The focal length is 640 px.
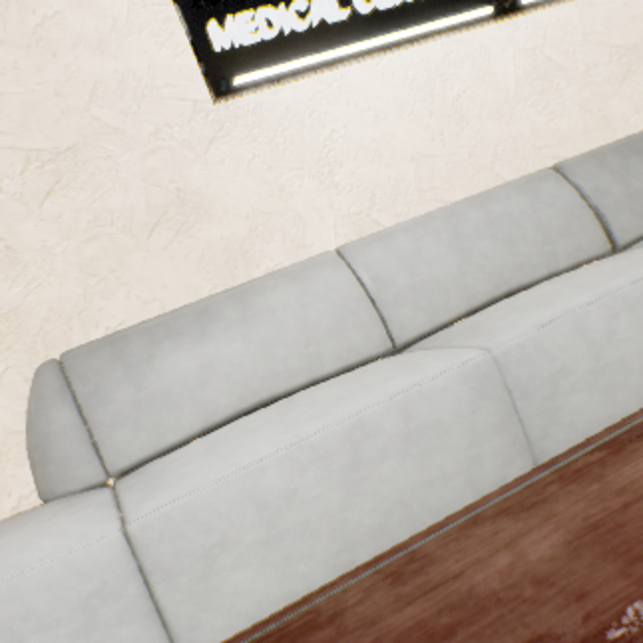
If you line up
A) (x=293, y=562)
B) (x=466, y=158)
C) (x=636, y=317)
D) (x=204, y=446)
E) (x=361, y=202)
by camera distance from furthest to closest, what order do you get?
1. (x=466, y=158)
2. (x=361, y=202)
3. (x=636, y=317)
4. (x=204, y=446)
5. (x=293, y=562)

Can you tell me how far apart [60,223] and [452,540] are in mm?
2088

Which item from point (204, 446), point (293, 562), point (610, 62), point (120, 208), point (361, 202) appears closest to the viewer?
point (293, 562)

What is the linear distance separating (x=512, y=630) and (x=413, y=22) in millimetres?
2965

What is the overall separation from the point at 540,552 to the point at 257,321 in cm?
176

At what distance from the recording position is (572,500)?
2.98 ft

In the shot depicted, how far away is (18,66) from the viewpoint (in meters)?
2.48

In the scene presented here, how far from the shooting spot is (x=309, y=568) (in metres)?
1.73

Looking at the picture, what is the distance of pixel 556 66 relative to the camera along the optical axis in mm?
3427

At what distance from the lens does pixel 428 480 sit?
6.18ft

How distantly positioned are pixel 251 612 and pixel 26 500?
1.13 m

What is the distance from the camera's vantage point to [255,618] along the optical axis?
5.46 ft

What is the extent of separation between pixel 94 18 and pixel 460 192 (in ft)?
5.85

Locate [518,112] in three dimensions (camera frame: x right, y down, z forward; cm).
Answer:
(96, -102, 331)

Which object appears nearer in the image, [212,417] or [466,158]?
[212,417]

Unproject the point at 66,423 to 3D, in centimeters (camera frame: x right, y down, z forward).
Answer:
(-90, 36, 215)

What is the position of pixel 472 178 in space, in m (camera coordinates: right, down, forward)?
(0.71, -0.68, 3.17)

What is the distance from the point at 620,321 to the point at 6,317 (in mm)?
2192

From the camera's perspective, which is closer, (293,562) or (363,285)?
(293,562)

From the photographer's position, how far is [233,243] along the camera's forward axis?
8.88 ft

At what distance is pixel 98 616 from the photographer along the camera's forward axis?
154 centimetres

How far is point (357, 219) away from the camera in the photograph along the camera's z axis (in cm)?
293

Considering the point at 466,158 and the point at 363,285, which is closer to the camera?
the point at 363,285
